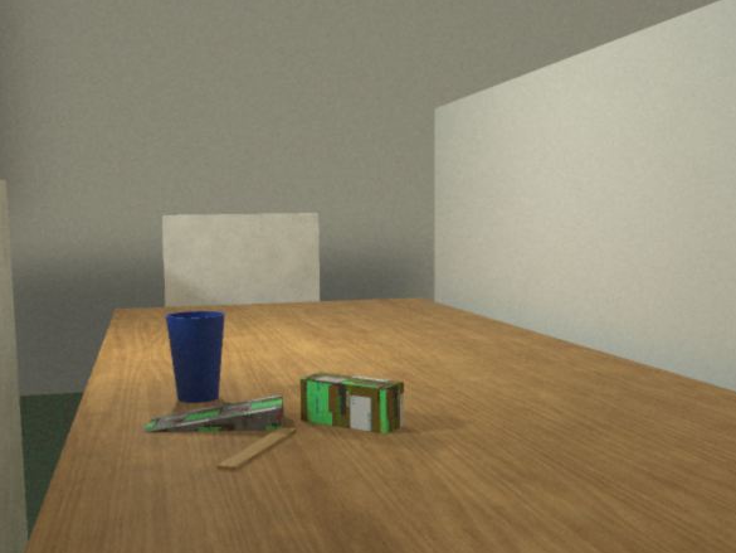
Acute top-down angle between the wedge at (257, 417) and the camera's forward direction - 86°
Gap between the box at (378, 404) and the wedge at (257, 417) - 0.019 m
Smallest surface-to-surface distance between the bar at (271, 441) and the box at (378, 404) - 0.038 m
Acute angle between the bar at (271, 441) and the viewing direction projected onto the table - 18°
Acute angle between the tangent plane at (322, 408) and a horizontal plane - 90°
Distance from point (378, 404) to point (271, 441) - 0.111 m
